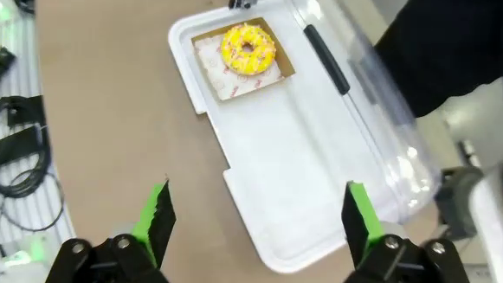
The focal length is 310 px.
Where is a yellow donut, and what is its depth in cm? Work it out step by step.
Position in the image: (248, 49)
Endpoints: (228, 31), (266, 69)
Size in pixels = √((266 - 228)² + (69 - 31)²) = 54 px
Actual size ≈ 9.4 cm
Depth = focal length · actual size / size in pixels = 310 · 9.4 / 54 = 54.0 cm
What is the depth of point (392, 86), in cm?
38.0
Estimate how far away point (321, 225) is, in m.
0.458
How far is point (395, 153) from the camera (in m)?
0.324
